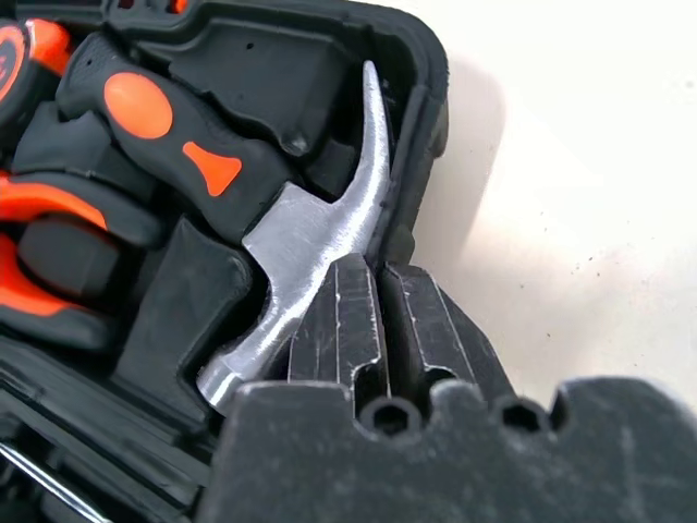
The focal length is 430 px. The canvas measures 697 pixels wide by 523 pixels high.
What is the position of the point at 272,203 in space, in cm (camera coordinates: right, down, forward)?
(-2.0, -1.4, 11.6)

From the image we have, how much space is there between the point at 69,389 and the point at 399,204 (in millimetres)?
105

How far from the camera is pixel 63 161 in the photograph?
15.4 centimetres

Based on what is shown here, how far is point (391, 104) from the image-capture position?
0.392 feet

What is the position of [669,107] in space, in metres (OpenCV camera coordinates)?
(0.091, -0.042, 0.124)

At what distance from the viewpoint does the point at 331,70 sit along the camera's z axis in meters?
0.12

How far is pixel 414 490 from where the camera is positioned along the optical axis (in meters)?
0.04

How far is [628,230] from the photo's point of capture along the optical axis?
119 mm

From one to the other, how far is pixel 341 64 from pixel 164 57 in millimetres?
73

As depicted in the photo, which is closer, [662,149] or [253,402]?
[253,402]

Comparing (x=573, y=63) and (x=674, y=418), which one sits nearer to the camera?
(x=674, y=418)

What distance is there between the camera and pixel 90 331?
5.39 inches

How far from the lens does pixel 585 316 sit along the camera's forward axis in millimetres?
117

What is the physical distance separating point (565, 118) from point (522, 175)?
0.073 ft

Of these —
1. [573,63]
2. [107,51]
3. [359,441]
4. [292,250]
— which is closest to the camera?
[359,441]

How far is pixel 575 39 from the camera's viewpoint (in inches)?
5.39

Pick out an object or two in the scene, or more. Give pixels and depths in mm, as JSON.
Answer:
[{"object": "steel-headed hammer", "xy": [295, 241], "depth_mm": 112}]

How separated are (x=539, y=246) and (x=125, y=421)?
0.406 feet
